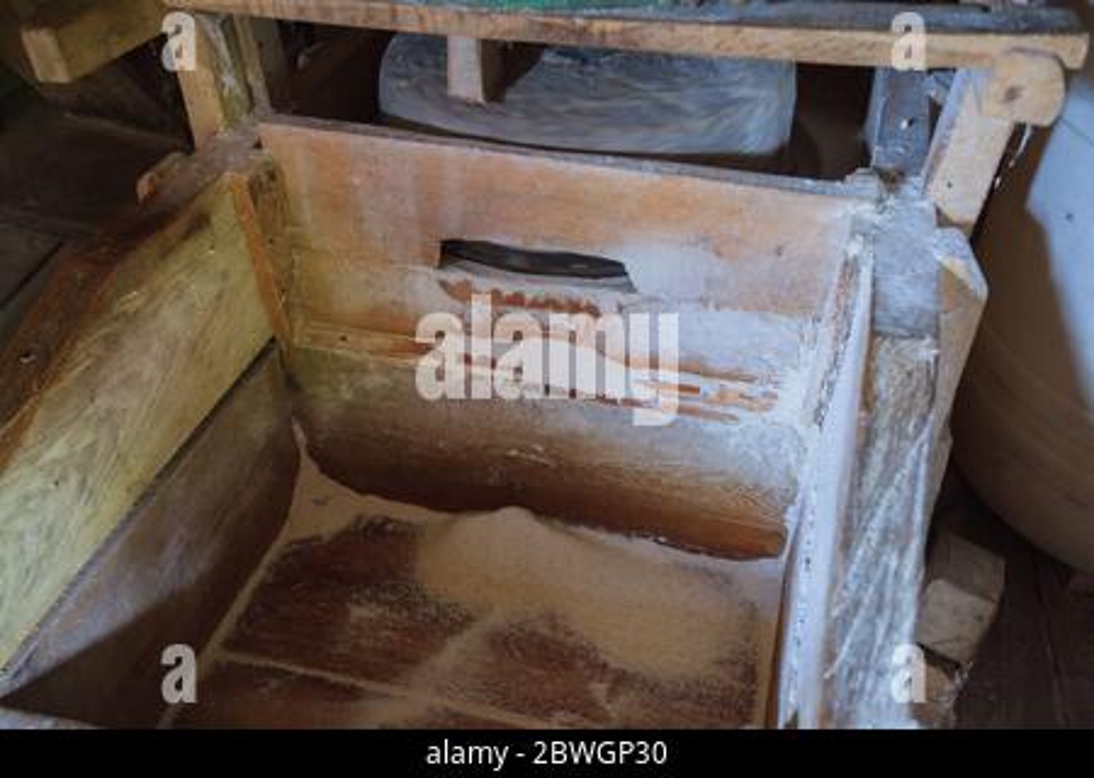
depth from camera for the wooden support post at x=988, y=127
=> It's roughly 4.5 ft from the lens.
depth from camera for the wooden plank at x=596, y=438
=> It's roughly 5.5 ft from the lens.
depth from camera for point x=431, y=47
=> It's roughly 5.4 ft from the lens.
